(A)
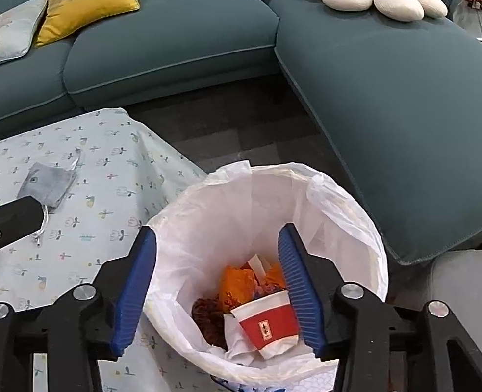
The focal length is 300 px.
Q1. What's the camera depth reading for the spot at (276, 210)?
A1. 420 millimetres

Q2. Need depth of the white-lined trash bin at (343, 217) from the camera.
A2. 334 millimetres

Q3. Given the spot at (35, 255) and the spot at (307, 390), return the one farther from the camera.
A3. The spot at (307, 390)

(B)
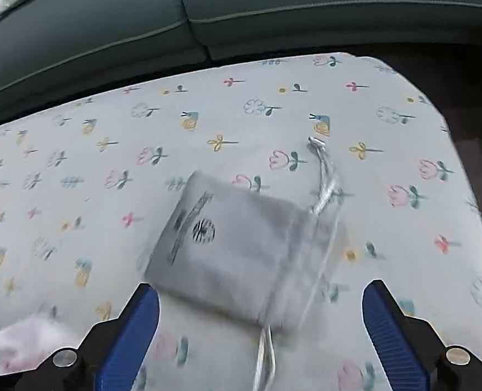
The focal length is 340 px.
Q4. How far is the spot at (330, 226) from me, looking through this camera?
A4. 182 millimetres

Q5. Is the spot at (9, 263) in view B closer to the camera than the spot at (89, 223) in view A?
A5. Yes

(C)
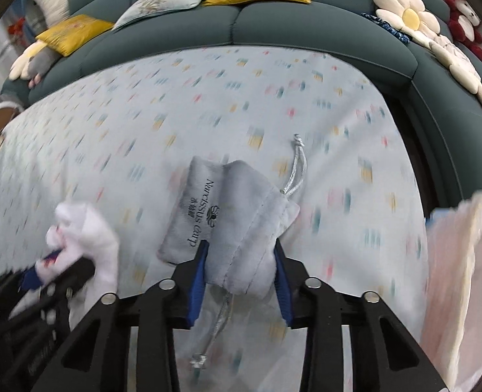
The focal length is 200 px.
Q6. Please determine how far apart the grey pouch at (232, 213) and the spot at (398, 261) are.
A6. 129 millimetres

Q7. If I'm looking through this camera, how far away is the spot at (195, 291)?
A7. 80 millimetres

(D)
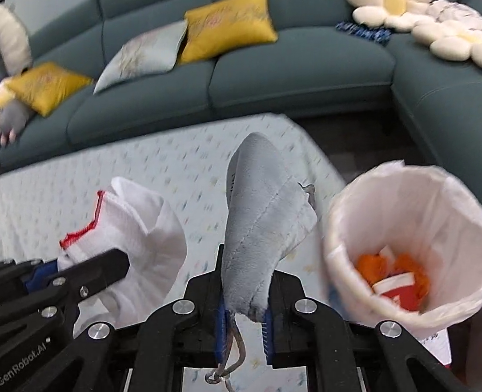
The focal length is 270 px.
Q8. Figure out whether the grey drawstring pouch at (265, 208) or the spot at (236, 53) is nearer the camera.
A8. The grey drawstring pouch at (265, 208)

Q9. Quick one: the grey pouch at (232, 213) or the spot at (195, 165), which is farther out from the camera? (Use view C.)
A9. The spot at (195, 165)

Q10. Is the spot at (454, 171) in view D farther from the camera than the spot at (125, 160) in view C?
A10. Yes

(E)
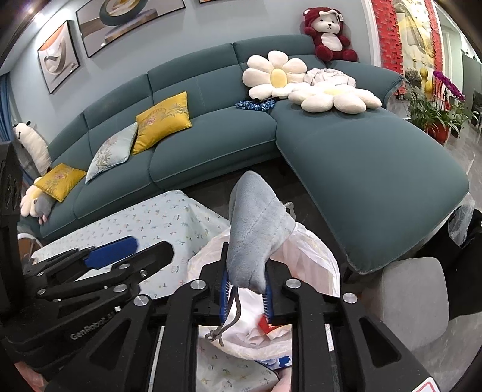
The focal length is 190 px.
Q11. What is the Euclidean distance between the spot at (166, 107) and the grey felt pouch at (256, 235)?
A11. 1240 millimetres

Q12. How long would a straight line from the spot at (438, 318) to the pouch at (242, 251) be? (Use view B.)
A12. 112 millimetres

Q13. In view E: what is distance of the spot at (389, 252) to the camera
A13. 351 millimetres

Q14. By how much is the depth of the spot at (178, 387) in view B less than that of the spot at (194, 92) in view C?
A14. 35 millimetres

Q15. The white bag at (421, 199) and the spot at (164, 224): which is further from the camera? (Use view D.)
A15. The white bag at (421, 199)

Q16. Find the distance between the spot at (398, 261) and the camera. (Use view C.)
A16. 110 millimetres

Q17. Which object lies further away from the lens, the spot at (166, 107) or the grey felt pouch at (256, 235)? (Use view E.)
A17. The spot at (166, 107)

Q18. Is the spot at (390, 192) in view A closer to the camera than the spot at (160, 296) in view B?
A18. No

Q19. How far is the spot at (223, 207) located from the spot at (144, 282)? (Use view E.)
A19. 771 millimetres

